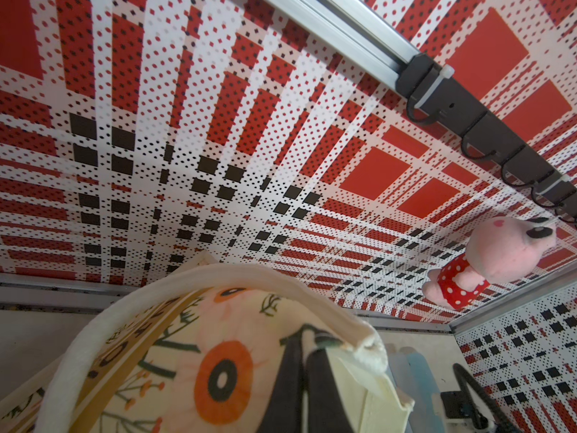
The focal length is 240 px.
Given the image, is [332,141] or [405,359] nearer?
[332,141]

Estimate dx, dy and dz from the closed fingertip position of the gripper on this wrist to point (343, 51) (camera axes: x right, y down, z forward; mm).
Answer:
(35, -163, 81)

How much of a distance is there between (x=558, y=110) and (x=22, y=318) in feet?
2.322

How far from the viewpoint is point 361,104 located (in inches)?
9.52

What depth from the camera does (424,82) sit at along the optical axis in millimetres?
187

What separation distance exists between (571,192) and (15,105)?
2.075 ft

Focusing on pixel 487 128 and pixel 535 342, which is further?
pixel 535 342

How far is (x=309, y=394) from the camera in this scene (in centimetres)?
6.8

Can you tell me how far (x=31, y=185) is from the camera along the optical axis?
0.909ft

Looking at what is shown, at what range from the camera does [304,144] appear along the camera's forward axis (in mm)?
272

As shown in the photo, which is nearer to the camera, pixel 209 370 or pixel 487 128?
pixel 209 370

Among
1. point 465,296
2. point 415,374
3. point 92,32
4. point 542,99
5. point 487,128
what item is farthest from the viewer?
point 415,374

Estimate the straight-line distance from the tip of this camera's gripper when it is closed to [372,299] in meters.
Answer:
0.630

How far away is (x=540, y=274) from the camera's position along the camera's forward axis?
2.013ft

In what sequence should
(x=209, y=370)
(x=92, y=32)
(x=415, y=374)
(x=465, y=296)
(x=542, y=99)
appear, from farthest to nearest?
(x=415, y=374) > (x=465, y=296) > (x=542, y=99) > (x=92, y=32) > (x=209, y=370)

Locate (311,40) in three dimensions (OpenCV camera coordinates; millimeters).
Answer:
(20, -135, 197)

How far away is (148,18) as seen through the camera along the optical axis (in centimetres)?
18.0

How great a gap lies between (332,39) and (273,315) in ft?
0.577

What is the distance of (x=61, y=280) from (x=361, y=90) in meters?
0.500

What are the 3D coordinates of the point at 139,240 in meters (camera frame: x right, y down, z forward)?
(-0.218, 0.033, 0.371)

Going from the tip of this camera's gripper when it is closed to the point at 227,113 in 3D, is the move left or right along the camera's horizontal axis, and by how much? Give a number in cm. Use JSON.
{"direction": "left", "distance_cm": 6.4}

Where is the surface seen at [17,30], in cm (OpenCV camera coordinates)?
(-18.8, -12.1, 18.0)

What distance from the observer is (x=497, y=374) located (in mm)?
684

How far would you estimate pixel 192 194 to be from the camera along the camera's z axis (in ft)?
1.028

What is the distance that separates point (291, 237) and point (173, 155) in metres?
0.214

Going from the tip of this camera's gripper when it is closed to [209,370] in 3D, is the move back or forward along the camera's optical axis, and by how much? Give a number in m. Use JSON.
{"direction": "forward", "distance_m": 0.025}

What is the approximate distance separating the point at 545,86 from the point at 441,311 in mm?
667
